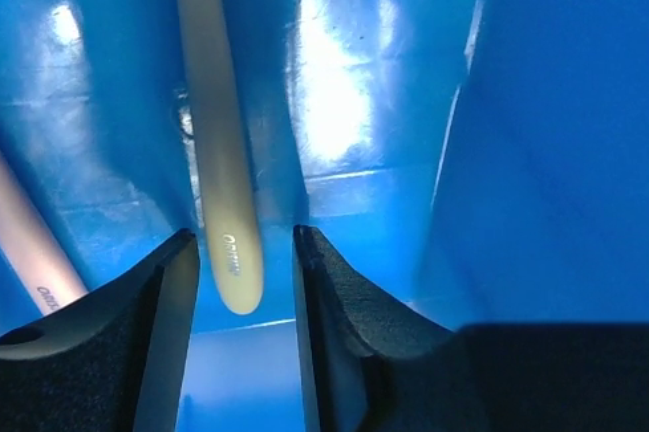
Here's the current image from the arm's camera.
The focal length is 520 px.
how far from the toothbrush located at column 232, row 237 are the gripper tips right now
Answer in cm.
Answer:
The separation between the fingertips and the toothbrush located at column 232, row 237 measures 0.9 centimetres.
